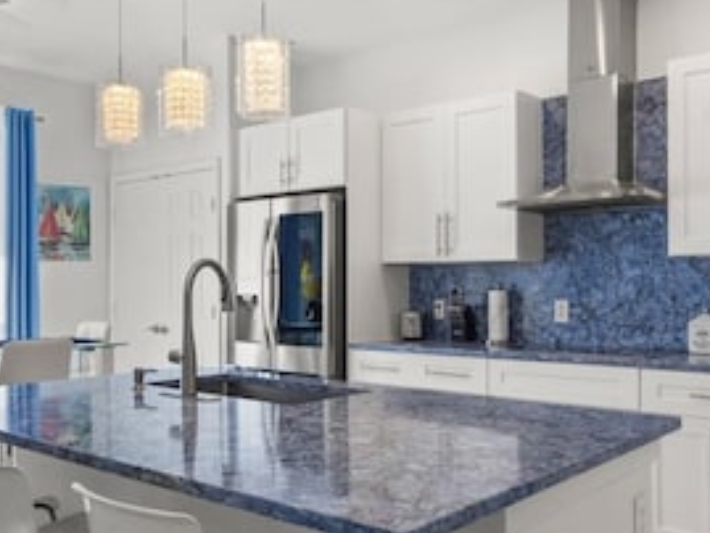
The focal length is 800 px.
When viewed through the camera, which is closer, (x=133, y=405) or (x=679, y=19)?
(x=133, y=405)

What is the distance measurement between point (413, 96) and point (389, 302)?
127 centimetres

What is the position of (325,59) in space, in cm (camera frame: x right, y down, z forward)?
(-19, -137, 537)

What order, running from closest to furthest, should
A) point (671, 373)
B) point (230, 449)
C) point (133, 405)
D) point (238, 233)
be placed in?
point (230, 449) → point (133, 405) → point (671, 373) → point (238, 233)

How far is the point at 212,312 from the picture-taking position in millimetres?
5251

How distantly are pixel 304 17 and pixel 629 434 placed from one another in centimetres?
345

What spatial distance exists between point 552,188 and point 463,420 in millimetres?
2575

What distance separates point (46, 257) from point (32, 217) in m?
0.34

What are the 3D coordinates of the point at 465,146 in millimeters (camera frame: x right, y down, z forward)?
(582, -628, 4258)

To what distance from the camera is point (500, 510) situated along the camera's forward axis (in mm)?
1298

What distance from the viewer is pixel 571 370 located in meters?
3.55

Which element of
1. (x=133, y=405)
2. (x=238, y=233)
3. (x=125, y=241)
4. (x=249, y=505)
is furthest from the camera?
(x=125, y=241)

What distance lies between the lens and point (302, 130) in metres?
4.68

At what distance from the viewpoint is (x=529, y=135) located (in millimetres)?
4192

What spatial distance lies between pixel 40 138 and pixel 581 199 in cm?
390

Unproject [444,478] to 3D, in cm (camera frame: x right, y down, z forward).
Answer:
(15, 36, 135)

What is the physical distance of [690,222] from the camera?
11.6 feet

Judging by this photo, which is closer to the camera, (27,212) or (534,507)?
(534,507)

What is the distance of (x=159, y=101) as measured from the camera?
2632 mm

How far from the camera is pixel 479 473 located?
1.38 metres

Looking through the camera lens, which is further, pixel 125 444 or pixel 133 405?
pixel 133 405

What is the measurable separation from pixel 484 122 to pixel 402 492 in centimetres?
317

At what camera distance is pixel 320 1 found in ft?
14.1
